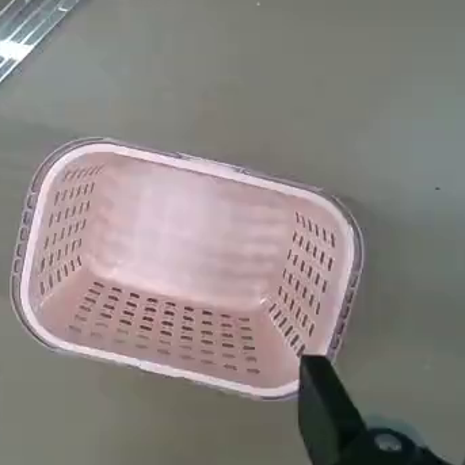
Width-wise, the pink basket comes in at 200 mm.
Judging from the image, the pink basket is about 297 mm long.
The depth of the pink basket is 637 mm.
